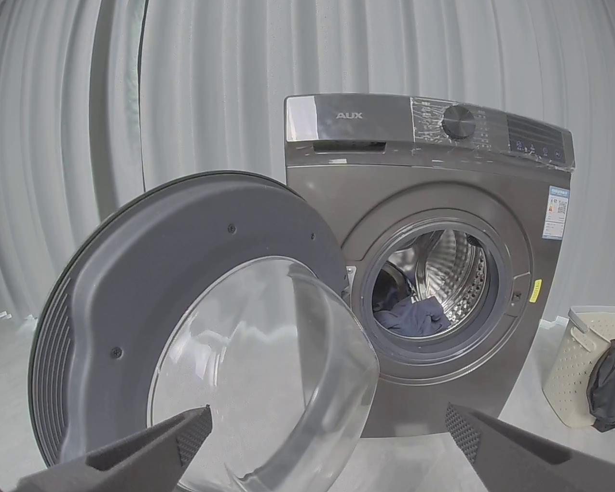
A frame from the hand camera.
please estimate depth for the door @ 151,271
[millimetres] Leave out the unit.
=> 153
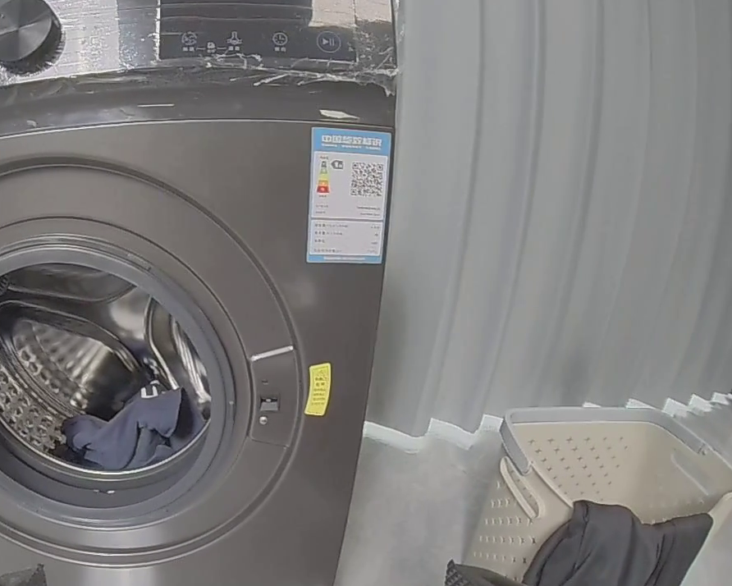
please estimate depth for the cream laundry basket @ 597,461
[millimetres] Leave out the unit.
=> 749
